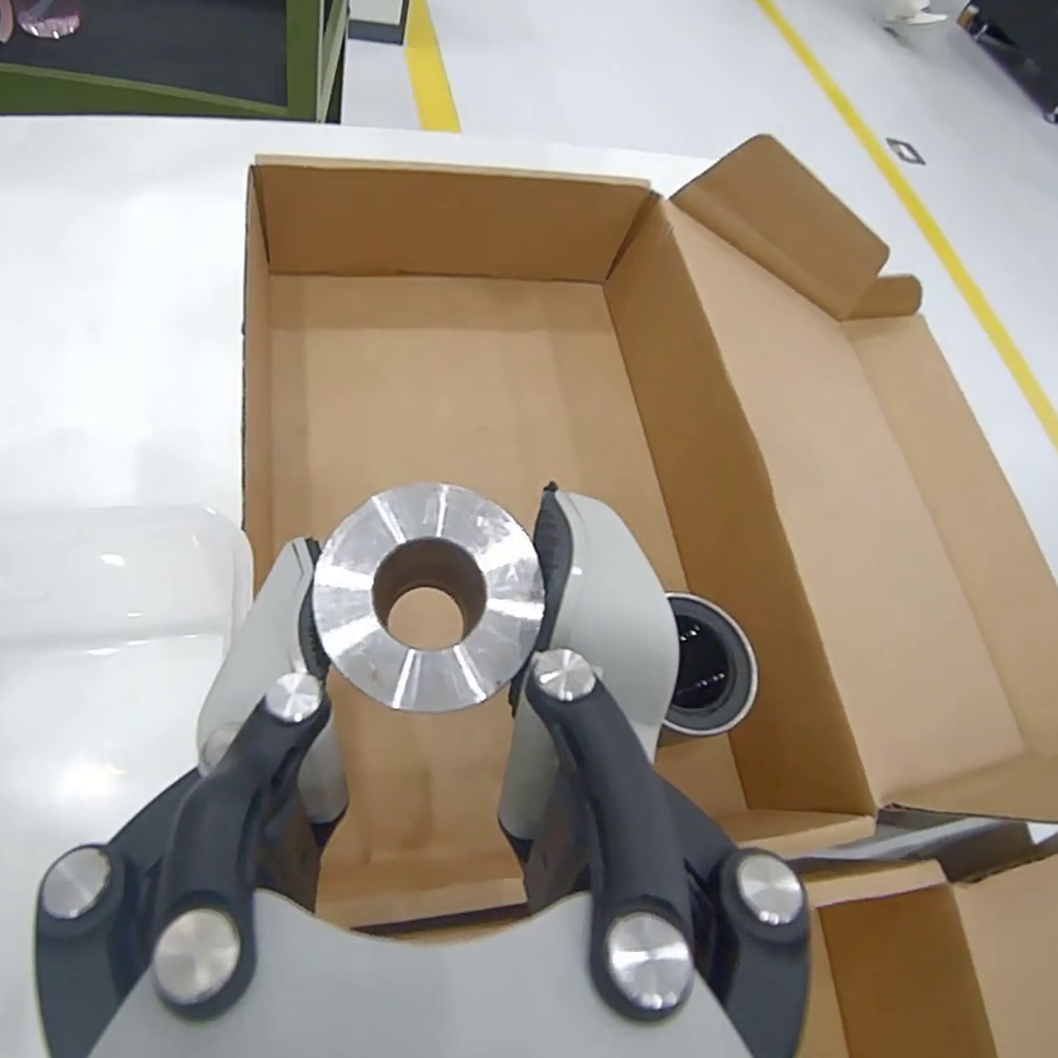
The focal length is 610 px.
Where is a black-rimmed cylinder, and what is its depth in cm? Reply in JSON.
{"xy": [707, 663], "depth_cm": 22.4}
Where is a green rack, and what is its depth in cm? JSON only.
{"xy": [34, 81], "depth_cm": 59.0}
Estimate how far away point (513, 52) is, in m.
1.651
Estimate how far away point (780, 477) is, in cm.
25.7
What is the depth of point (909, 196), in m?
1.714
